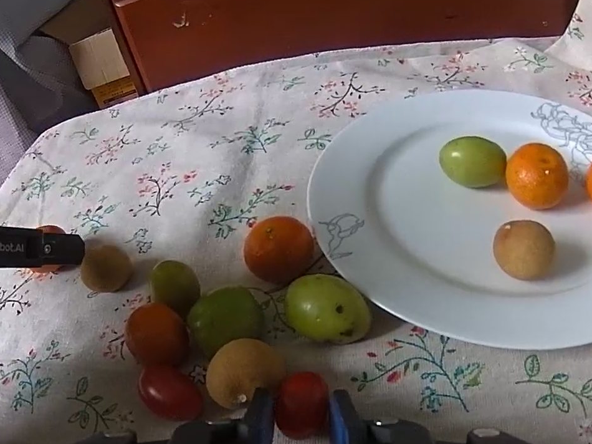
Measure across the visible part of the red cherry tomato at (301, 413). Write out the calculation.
Actual size ≈ 2.4 cm
Edges: (301, 371), (301, 439)
Apparent size = 439 - 371 = 68 px
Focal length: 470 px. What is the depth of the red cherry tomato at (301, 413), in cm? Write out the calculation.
Depth = focal length × actual size / apparent size = 470 × 2.4 / 68 = 16.6 cm
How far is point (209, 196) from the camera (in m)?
0.281
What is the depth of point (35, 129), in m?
0.531
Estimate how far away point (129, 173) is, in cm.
33.3
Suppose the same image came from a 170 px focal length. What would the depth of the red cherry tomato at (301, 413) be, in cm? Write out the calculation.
Depth = focal length × actual size / apparent size = 170 × 2.4 / 68 = 6.0 cm
